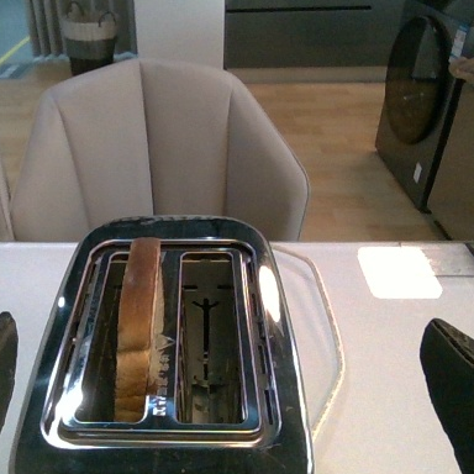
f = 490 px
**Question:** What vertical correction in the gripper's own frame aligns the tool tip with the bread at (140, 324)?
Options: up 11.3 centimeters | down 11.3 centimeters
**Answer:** down 11.3 centimeters

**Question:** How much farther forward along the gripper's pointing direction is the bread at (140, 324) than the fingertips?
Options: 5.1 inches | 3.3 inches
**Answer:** 5.1 inches

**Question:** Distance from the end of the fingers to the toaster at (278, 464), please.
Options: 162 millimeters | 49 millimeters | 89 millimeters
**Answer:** 162 millimeters

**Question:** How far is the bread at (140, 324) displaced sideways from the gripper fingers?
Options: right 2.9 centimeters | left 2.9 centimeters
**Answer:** left 2.9 centimeters

